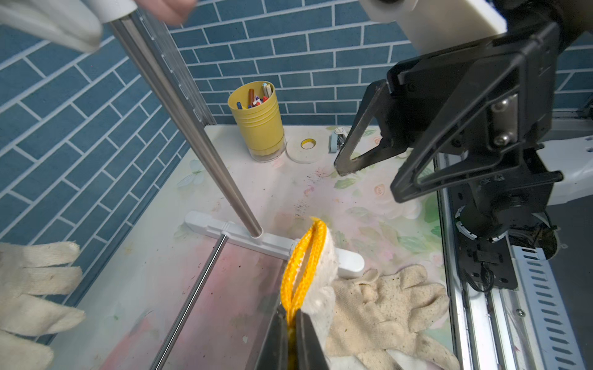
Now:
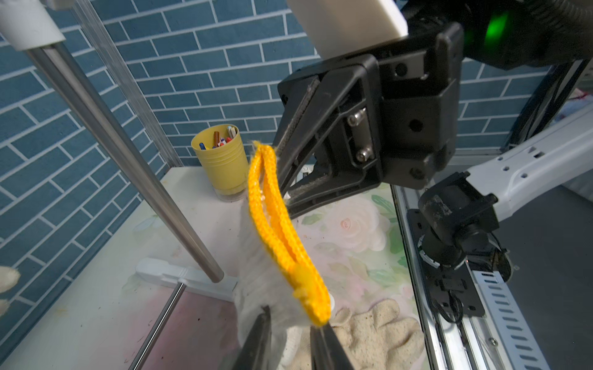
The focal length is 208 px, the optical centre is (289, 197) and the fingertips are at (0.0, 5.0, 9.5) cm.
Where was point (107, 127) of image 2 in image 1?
[173, 95]
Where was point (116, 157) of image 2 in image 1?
[178, 123]
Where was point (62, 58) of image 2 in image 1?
[136, 27]
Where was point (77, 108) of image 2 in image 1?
[149, 76]
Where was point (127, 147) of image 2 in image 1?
[186, 113]
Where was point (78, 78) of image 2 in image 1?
[148, 45]
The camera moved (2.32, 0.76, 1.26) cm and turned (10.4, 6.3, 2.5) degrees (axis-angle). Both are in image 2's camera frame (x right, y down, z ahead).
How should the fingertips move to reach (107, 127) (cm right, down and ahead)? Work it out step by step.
In image 1: (173, 95)
Lens distortion: small
With the camera's turn undone = (173, 95) rotated by (-10.4, -6.3, -2.5) degrees = (147, 139)
Parallax in x = 147 - 107 = 40 px
Pixels from centre = 147 - 289 = -142 px
Depth = (focal length * move right - pixels from centre * move ahead) / parallax = (208 * 2.32 - (-142) * 1.26) / 40 = (482.56 - (-178.92)) / 40 = 661.48 / 40 = 16.5 cm
Right of the camera ~ -14.4 cm
Down from the camera ~ -5.3 cm
From the fingertips = (right, down, depth) - fingertips = (-14.4, -5.3, 16.5) - (0.0, 5.0, 9.5) = (-14.4, -10.3, 7.0) cm
Between the fingers? no
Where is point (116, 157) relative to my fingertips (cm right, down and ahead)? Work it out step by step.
In image 1: (178, 123)
Lens distortion: small
With the camera's turn undone = (178, 123) rotated by (-10.4, -6.3, -2.5) degrees = (150, 165)
Parallax in x = 150 - 116 = 34 px
Pixels from centre = 150 - 289 = -139 px
Depth = (focal length * move right - pixels from centre * move ahead) / parallax = (208 * 2.32 - (-139) * 1.26) / 34 = (482.56 - (-175.14)) / 34 = 657.7 / 34 = 19.3 cm
Right of the camera = (x - centre x) * depth / focal length = (116 - 289) * 19.3 / 208 = -16.1 cm
Down from the camera = (y - centre y) * depth / focal length = (157 - 197) * 19.3 / 208 = -3.7 cm
From the fingertips = (right, down, depth) - fingertips = (-16.1, -3.7, 19.3) - (0.0, 5.0, 9.5) = (-16.1, -8.7, 9.8) cm
Between the fingers? no
